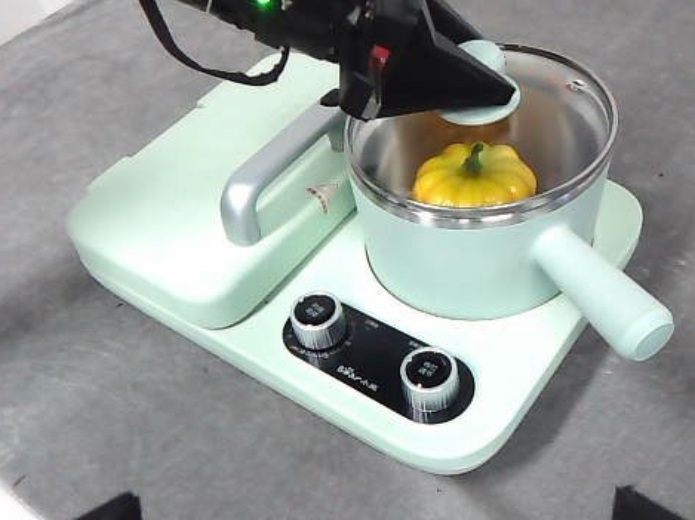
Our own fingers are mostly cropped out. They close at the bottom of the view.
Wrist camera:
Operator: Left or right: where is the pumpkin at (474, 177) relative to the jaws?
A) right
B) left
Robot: A
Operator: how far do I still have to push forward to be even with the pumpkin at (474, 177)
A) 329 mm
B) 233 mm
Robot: A
